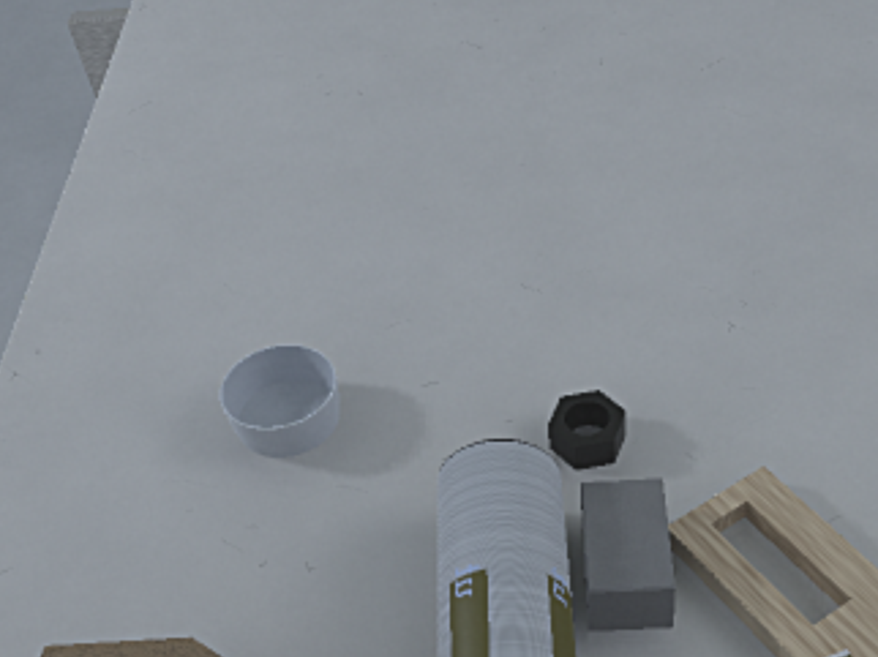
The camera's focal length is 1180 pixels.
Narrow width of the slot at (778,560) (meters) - 0.021m
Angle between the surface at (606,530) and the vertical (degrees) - 90°
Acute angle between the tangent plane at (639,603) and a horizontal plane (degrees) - 89°
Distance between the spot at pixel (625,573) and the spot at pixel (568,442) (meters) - 0.086m
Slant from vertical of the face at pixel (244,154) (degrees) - 90°
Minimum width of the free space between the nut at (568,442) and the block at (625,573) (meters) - 0.031m
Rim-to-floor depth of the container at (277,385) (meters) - 0.021m
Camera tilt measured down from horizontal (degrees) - 43°
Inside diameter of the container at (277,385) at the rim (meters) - 0.053m
